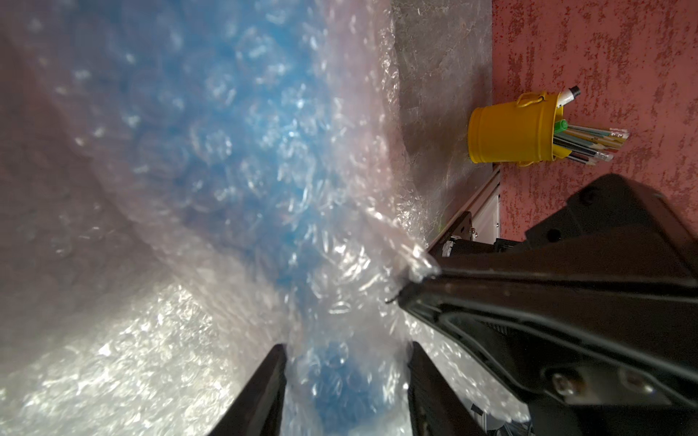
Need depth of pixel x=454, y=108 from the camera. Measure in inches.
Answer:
Roughly 14.7 in.
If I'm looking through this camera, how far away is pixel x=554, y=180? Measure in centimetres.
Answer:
Approximately 52.1 cm.
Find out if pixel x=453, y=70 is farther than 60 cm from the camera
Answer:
No.
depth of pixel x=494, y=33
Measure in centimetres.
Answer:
It's about 48.9 cm away.
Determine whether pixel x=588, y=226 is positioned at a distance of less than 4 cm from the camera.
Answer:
No.
